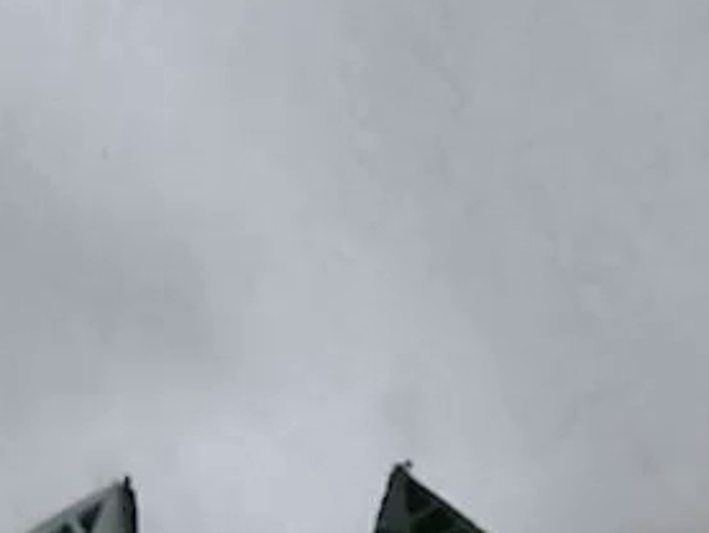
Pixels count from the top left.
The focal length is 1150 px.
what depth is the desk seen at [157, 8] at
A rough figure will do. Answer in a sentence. The picture puts the desk seen at [157, 8] at a depth of 154 mm.
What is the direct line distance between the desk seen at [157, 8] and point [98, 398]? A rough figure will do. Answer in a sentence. The desk seen at [157, 8] and point [98, 398] sit about 53 mm from each other.
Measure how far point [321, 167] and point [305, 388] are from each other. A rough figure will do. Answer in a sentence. The 3D distance between point [321, 167] and point [305, 388] comes to 30 mm.
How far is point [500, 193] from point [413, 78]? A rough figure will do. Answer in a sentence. The actual distance between point [500, 193] and point [413, 78] is close to 20 mm.
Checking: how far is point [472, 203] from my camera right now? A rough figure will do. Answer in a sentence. Point [472, 203] lies at roughly 163 mm from the camera.
